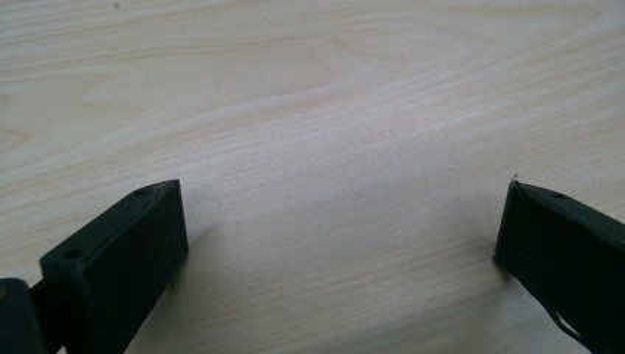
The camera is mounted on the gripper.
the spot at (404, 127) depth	119mm
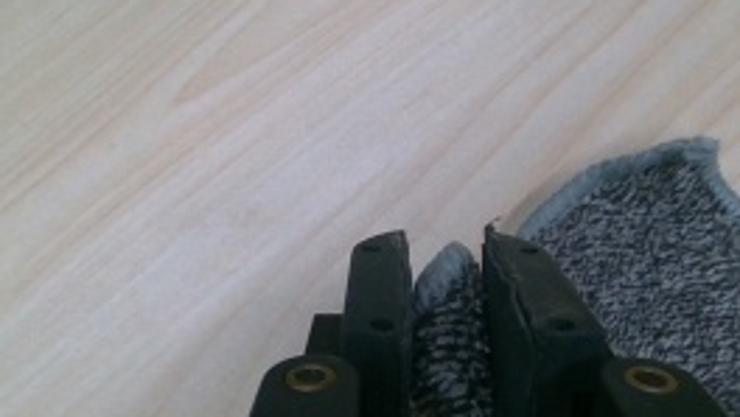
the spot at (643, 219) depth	153mm
